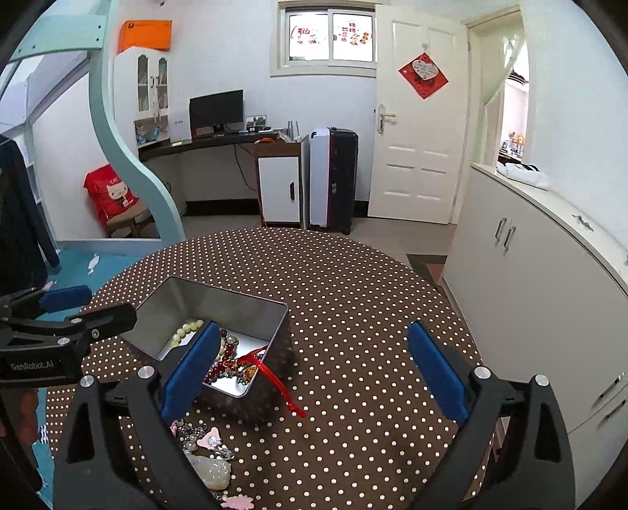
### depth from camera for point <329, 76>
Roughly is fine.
Point <329, 76> sits 1.6 m from the camera.

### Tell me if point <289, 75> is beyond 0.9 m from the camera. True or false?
true

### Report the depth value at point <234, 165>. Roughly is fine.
The z-distance from the camera to point <234, 165> is 2.1 m.

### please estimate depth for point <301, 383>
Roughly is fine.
The range from the camera to point <301, 383> is 0.2 m.

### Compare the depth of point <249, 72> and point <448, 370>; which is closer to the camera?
The nearer to the camera, of point <249, 72> and point <448, 370>, is point <448, 370>.

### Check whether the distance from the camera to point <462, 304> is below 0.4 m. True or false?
false

